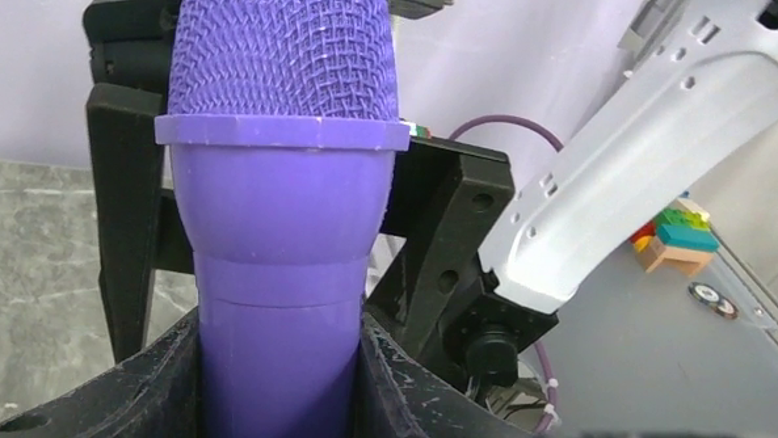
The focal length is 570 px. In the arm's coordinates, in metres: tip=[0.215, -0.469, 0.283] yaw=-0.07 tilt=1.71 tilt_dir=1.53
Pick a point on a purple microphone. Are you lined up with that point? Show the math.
Purple microphone: pixel (280, 127)
Going straight down, the gripper lands at: (285, 321)
Error right in the picture ≈ -0.013 m
Error up in the picture ≈ -0.019 m (measured in the arm's xy plane; from this camera angle, the point appears above the landing spot)
Picture right, in the arm's axes = (cos(yaw), sin(yaw)) = (cos(-0.07), sin(-0.07)) = (0.998, -0.070)
Picture up, in the arm's axes = (-sin(yaw), cos(yaw)) = (0.070, 0.998)
Move = error right × picture right + error up × picture up = -0.013 × (0.998, -0.070) + (-0.019) × (0.070, 0.998) = (-0.014, -0.018) m
Target = tip + move = (0.215, -0.469) + (-0.014, -0.018) = (0.201, -0.487) m
Distance to move = √((-0.014)² + (-0.018)²) = 0.023 m
Lined up (within 0.02 m)? 0.023 ≥ 0.02, so no
